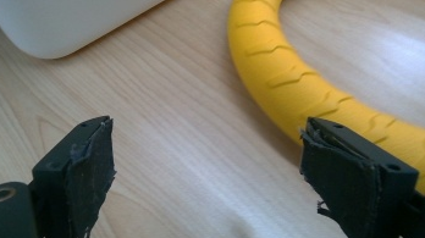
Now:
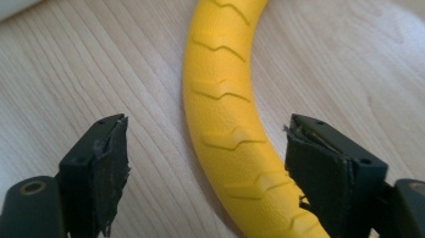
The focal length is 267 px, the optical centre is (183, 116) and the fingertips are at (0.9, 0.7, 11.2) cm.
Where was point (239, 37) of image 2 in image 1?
[271, 16]
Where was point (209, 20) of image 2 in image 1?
[246, 10]
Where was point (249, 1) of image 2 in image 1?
out of view
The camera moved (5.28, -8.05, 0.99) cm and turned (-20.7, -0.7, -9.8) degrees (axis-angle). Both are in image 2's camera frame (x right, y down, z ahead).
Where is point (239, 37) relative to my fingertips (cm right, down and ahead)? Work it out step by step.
In image 1: (271, 16)
Lens distortion: small
Corrected for the turn = (271, 16) rotated by (20.7, 0.7, 9.8) degrees = (324, -95)
Disparity in y = -95 - 37 = -132 px
Pixels from centre = -95 - 116 = -211 px
Depth = (focal length * move down - pixels from centre * move ahead) / disparity = (267 * (-8.05) - (-211) * 0.99) / (-132) = (-2149.35 - (-208.89)) / (-132) = -1940.46 / (-132) = 14.7 cm
Right of the camera = (x - centre x) * depth / focal length = (239 - 183) * 14.7 / 267 = 3.1 cm
Down from the camera = (y - centre y) * depth / focal length = (37 - 116) * 14.7 / 267 = -4.3 cm
Offset = (right, down, depth) - fingertips = (3.1, -4.3, 14.7) - (0.9, 0.7, 11.2) = (2.2, -5.0, 3.5) cm
Would closing now pinch that exact spot? no
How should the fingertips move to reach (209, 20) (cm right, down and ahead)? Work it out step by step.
In image 1: (246, 10)
Lens distortion: small
Corrected for the turn = (246, 10) rotated by (20.7, 0.7, 9.8) degrees = (297, -110)
Disparity in y = -110 - 20 = -130 px
Pixels from centre = -110 - 116 = -226 px
Depth = (focal length * move down - pixels from centre * move ahead) / disparity = (267 * (-8.05) - (-226) * 0.99) / (-130) = (-2149.35 - (-223.74)) / (-130) = -1925.61 / (-130) = 14.8 cm
Right of the camera = (x - centre x) * depth / focal length = (209 - 183) * 14.8 / 267 = 1.4 cm
Down from the camera = (y - centre y) * depth / focal length = (20 - 116) * 14.8 / 267 = -5.3 cm
Offset = (right, down, depth) - fingertips = (1.4, -5.3, 14.8) - (0.9, 0.7, 11.2) = (0.5, -6.0, 3.6) cm
Would closing now pinch that exact spot? no
